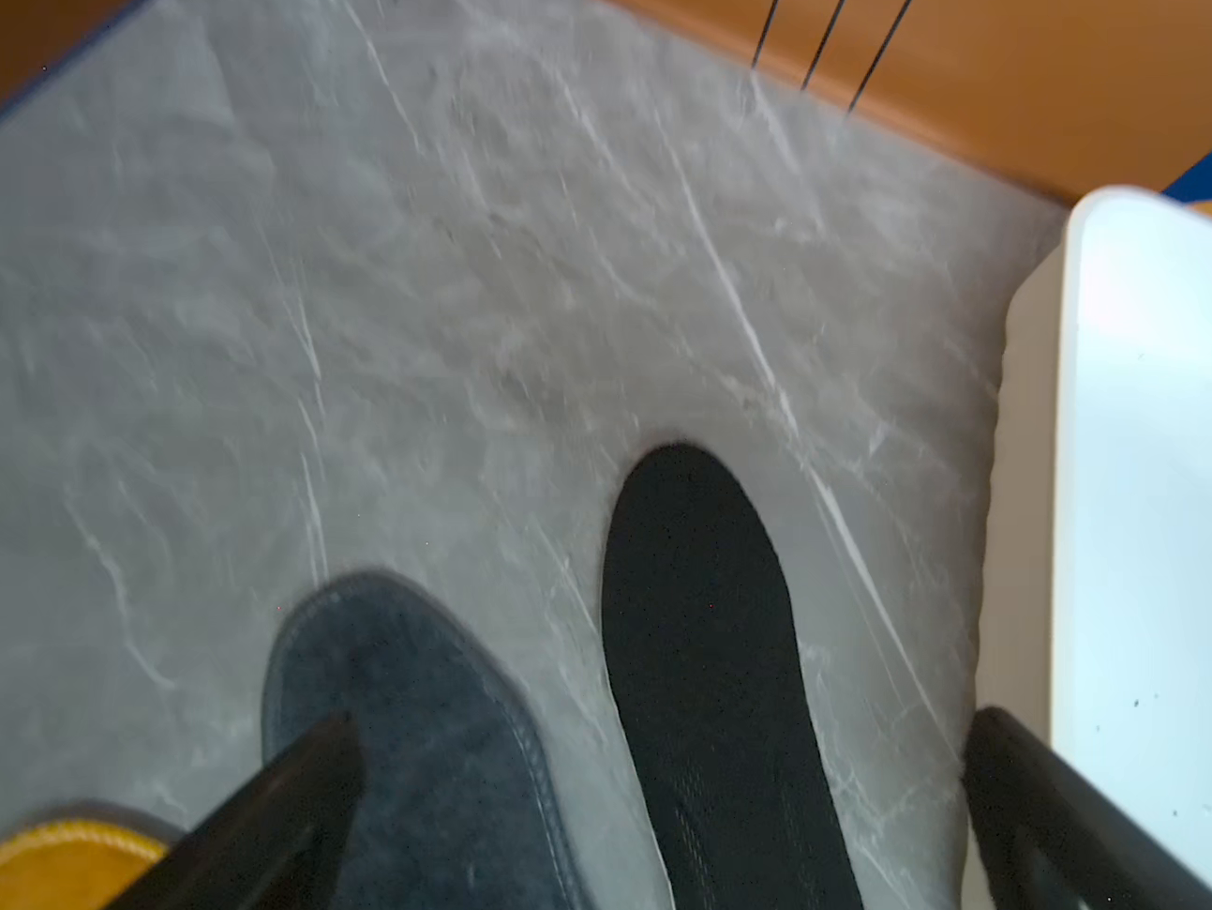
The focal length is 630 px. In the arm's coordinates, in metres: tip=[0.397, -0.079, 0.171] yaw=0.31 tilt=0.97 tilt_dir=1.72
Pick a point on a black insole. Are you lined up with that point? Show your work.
Black insole: pixel (697, 615)
Going straight down, the gripper lands at: (569, 741)
Offset right in the picture ~ 0.049 m
Offset up in the picture ~ 0.042 m
Picture right, in the arm's axes = (cos(yaw), sin(yaw)) = (cos(0.31), sin(0.31)) = (0.952, 0.305)
Picture up, in the arm's axes = (-sin(yaw), cos(yaw)) = (-0.305, 0.952)
Move = offset right * picture right + offset up * picture up = 0.049 * (0.952, 0.305) + 0.042 * (-0.305, 0.952) = (0.034, 0.055) m
Goal = tip + move = (0.397, -0.079) + (0.034, 0.055) = (0.431, -0.024) m
Length of the move = sqrt(0.034**2 + 0.055**2) = 0.065 m
Lined up (within 0.02 m)? 0.065 >= 0.02, so no
